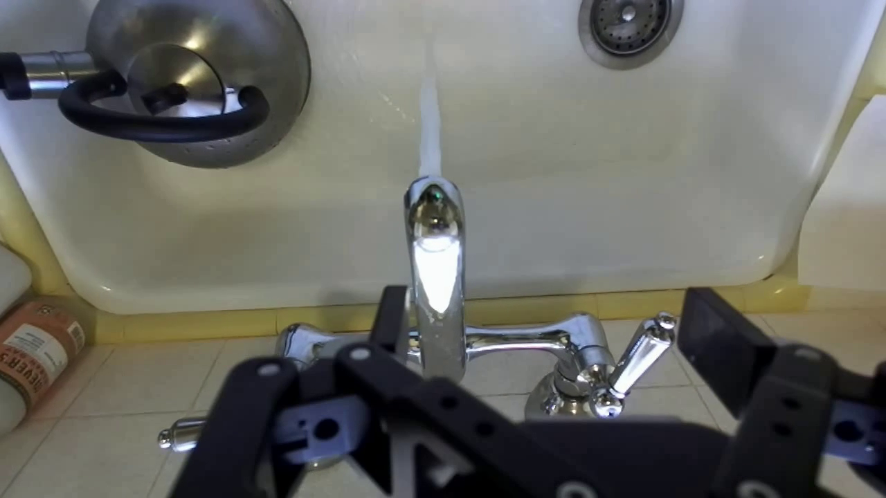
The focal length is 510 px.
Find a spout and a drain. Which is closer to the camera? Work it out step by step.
Spout: at (432, 201), depth ~ 23.2 cm
Drain: at (626, 26), depth ~ 54.3 cm
Comparison: 23.2 < 54.3
Closer to the camera: spout
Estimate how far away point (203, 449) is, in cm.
8.5
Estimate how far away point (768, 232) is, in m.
0.52
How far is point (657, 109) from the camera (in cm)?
59.2
